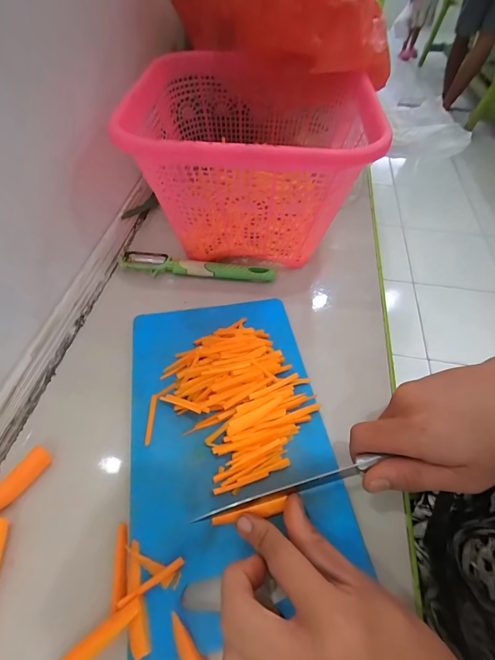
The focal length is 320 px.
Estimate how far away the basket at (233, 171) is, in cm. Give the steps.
Edge pixels: (109, 136), (392, 136)
Physical size ≈ 30.7 cm
Apparent size = 392 − 109 = 283 px
Distance from the camera = focal length × physical size / apparent size = 320 × 30.7 / 283 = 34.7 cm
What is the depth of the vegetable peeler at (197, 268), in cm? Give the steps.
Edge pixels: (121, 261), (276, 276)
Physical size ≈ 17.2 cm
Apparent size = √((276 − 121)² + (276 − 261)²) = 156 px
Distance from the camera = focal length × physical size / apparent size = 320 × 17.2 / 156 = 35.3 cm
